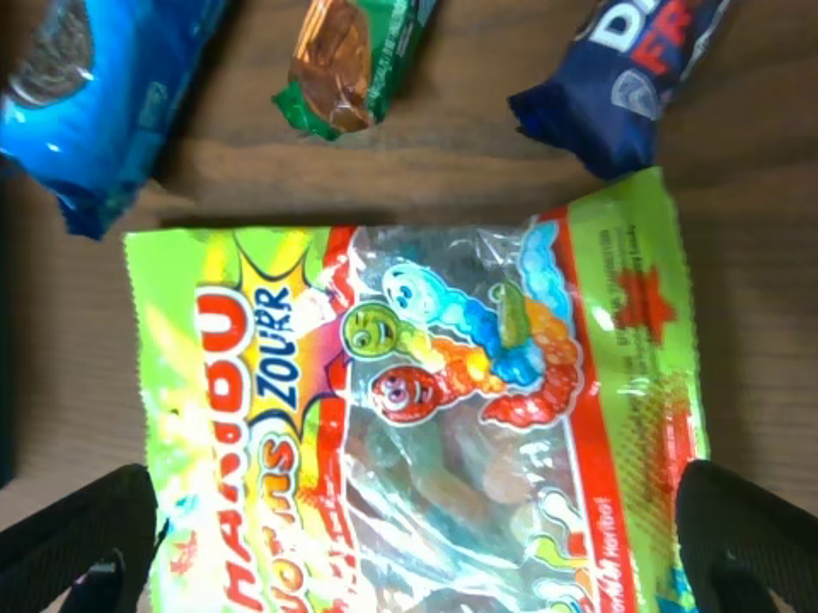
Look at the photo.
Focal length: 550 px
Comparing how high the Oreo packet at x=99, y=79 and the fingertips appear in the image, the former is higher.
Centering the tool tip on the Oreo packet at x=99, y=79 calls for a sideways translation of 8.7 cm to the left.
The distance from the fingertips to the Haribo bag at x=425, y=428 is 5.5 cm.
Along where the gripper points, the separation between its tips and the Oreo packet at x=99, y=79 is 9.4 cm.
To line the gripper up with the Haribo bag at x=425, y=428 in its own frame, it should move 0.5 cm to the right and 2.2 cm down.
